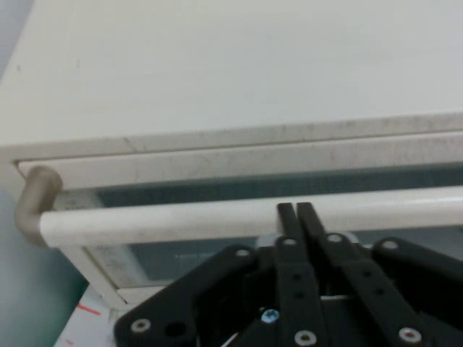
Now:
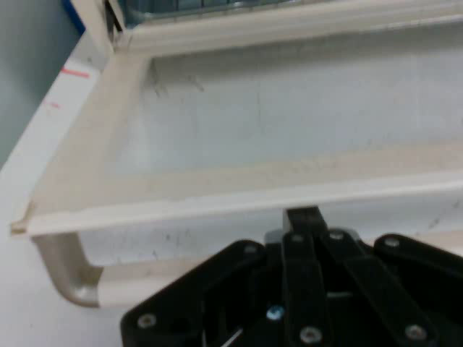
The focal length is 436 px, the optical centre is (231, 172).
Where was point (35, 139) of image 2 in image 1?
out of view
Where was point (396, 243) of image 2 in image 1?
on the gripper
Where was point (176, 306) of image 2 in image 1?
on the gripper
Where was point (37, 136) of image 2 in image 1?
out of view
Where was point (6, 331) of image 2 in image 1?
out of view
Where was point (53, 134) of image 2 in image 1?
out of view
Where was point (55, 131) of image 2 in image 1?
out of view
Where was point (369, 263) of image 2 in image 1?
on the gripper
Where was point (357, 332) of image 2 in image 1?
on the gripper
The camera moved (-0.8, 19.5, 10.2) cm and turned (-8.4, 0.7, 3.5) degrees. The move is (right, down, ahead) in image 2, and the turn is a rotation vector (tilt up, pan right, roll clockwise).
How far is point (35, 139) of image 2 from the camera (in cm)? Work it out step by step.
Same point in image 1: out of view, so can't triangulate
Depth ~ 40.0 cm
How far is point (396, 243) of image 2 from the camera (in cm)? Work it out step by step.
Same point in image 1: it moves with the camera, so can't triangulate
Depth ~ 14.3 cm
